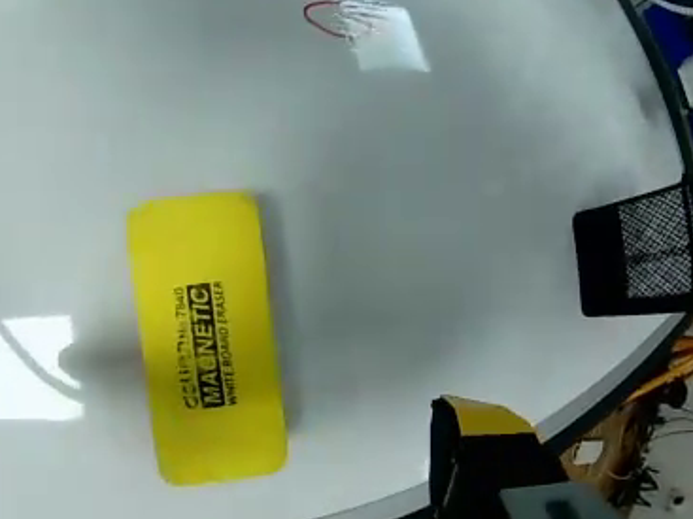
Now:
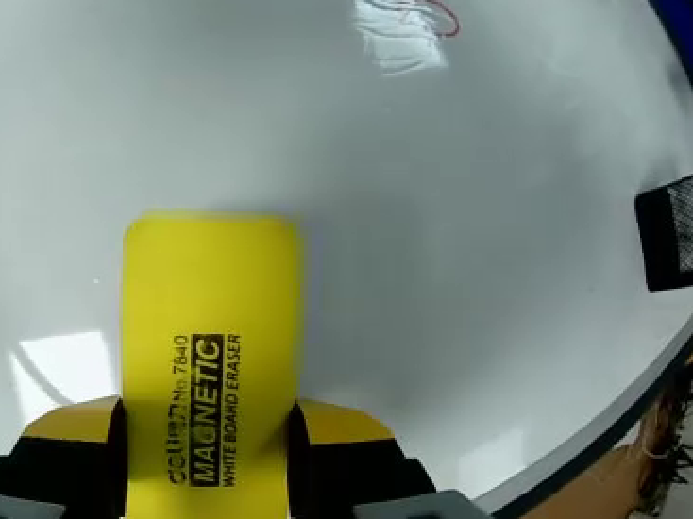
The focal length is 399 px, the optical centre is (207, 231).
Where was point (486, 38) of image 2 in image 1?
[454, 50]
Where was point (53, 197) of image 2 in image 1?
out of view
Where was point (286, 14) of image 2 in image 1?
[234, 21]
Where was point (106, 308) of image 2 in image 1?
[35, 298]
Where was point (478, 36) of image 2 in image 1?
[446, 48]
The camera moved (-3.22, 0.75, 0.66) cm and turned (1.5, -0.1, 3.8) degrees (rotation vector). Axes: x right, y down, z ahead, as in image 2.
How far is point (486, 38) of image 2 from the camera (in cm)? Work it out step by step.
Match in image 1: (454, 50)
Lens distortion: too large to triangulate
Depth ≈ 17.4 cm
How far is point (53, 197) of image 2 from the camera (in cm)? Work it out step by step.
Match in image 1: out of view, so can't triangulate
Depth ≈ 16.0 cm
